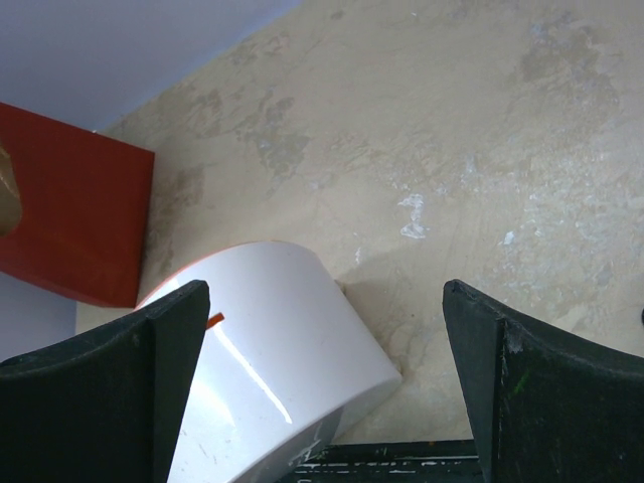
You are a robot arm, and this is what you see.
Could you estimate how far point (157, 43) is from the camera? Say it as you would aloud.
Seventy-five centimetres
how far is it point (126, 449) to point (590, 206)
Say it as you would aloud.
Forty-six centimetres
Compare the depth of point (590, 206) and point (373, 259); which is closer to the camera?
Point (590, 206)
What's the range from the camera to point (409, 445)? Say it as you would aloud.
Forty-five centimetres
I'd like the distance from the camera to point (274, 288). Say it as you would aloud.
Thirty-four centimetres
Distance from camera to point (126, 449): does it exceed 5 centimetres?
Yes
Estimate how far from the lens point (202, 240) is. Say it as you would aloud.
Sixty-nine centimetres
